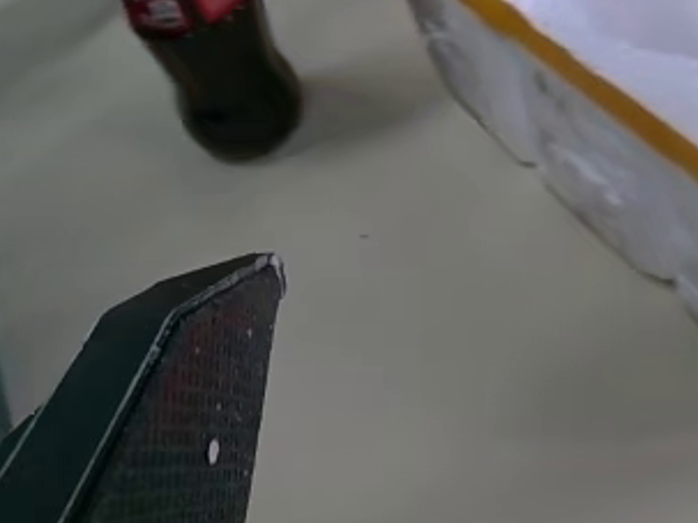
Looking through the camera, point (x=137, y=397) is about 2.7 inches away.
Checking point (x=263, y=81) against point (x=65, y=162), the one with less depth is point (x=263, y=81).
As for point (x=14, y=185) and point (x=173, y=487), the farther away is point (x=14, y=185).
The range from the camera to point (x=17, y=67) is 19.9 inches.
Point (x=263, y=81) and point (x=17, y=67) are 7.4 inches apart.
The image puts point (x=664, y=291) at a depth of 12.4 inches.
